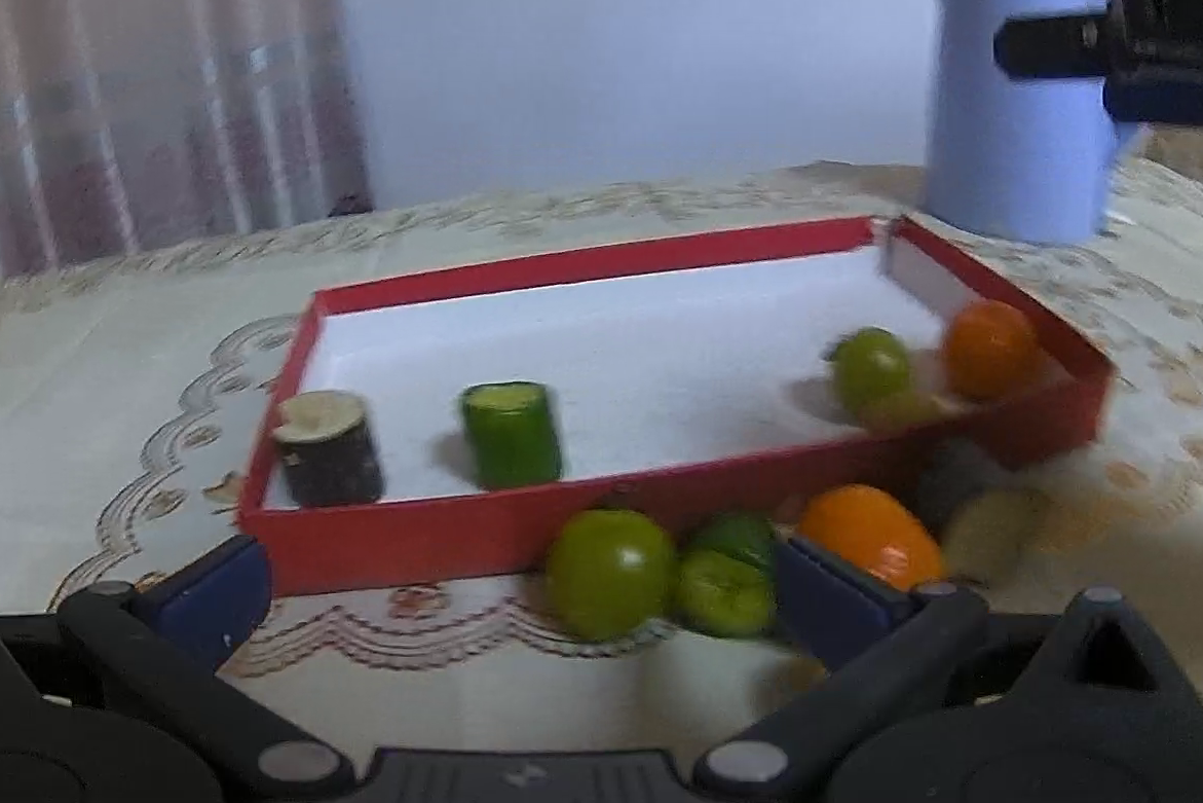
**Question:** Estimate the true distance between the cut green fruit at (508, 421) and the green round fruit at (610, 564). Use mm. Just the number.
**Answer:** 70

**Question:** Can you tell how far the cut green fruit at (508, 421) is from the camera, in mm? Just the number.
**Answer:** 248

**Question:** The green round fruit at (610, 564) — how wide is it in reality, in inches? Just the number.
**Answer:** 1.4

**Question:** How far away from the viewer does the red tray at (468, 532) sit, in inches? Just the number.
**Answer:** 8.5

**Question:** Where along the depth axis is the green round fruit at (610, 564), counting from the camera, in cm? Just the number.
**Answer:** 19.2

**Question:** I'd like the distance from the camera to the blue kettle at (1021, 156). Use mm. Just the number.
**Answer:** 444

